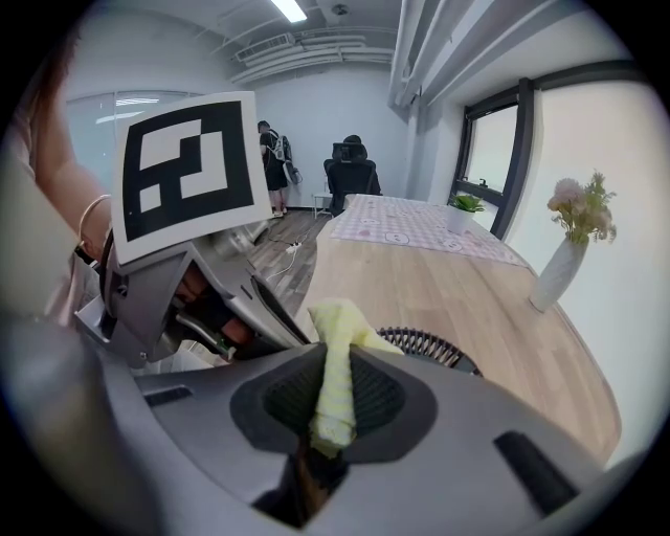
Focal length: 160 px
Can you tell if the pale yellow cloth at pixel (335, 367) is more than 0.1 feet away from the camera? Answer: Yes.
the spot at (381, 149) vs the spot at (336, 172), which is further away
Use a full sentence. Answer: For the spot at (381, 149) versus the spot at (336, 172), the deeper object is the spot at (381, 149).
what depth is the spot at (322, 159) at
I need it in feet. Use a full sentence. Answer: Along the camera's viewing axis, the spot at (322, 159) is 8.5 feet out.
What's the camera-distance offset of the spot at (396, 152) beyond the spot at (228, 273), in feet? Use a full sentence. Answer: The spot at (396, 152) is farther from the camera than the spot at (228, 273) by 7.1 feet.
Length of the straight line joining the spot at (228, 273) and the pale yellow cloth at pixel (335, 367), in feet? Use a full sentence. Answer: The 3D distance between the spot at (228, 273) and the pale yellow cloth at pixel (335, 367) comes to 0.3 feet.
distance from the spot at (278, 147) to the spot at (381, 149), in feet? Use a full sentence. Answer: A string stretched from the spot at (278, 147) to the spot at (381, 149) would measure 6.2 feet.
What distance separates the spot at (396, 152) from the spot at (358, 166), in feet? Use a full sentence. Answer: The spot at (396, 152) and the spot at (358, 166) sit about 4.9 feet from each other.
